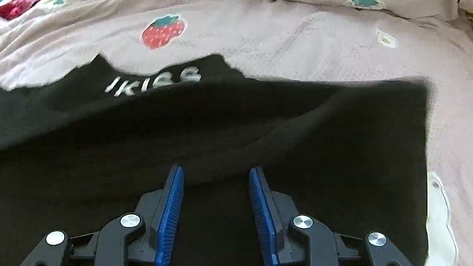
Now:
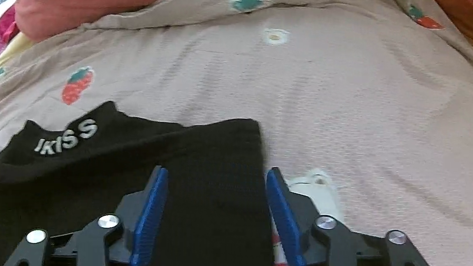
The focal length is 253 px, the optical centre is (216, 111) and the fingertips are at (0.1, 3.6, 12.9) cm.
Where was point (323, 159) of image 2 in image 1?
[436, 165]
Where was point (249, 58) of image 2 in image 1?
[366, 52]
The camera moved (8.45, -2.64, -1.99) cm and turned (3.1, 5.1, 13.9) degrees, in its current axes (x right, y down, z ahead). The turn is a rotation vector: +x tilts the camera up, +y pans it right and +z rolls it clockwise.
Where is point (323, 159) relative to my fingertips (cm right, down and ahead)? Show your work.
Match in image 1: (436, 165)
Lens distortion: too large to triangulate
Depth ~ 16.8 cm
Right of the camera ~ 7.6 cm
Down from the camera ~ 3.5 cm
Offset = (right, down, depth) - fingertips = (7.6, 3.5, 16.8) - (0.1, 3.6, 12.9) = (7.5, -0.1, 3.9) cm
Would closing now pinch that exact spot? no
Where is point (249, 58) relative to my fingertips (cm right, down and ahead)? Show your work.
Match in image 1: (366, 52)
Lens distortion: too large to triangulate
Depth ~ 26.5 cm
Right of the camera ~ 3.6 cm
Down from the camera ~ -5.7 cm
Offset = (right, down, depth) - fingertips = (3.6, -5.7, 26.5) - (0.1, 3.6, 12.9) = (3.5, -9.3, 13.6) cm
Would closing now pinch that exact spot? no
